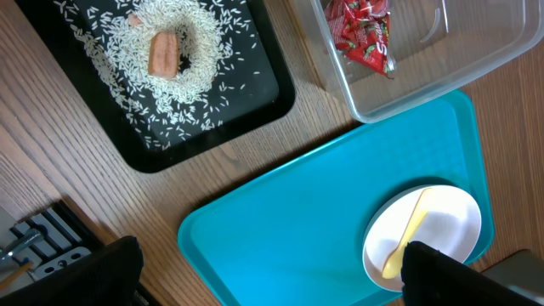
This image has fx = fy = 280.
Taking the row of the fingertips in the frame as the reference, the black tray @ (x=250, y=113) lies above it.
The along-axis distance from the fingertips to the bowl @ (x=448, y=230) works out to 0.26 meters.
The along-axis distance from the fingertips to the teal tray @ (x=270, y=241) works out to 0.22 meters.
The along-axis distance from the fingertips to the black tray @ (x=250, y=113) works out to 0.23 meters.
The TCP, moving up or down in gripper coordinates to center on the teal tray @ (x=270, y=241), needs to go 0.21 meters down.
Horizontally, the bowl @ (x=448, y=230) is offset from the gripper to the right.
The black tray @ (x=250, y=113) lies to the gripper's left.
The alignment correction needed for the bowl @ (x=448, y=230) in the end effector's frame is 0.27 meters right and 0.22 meters down.
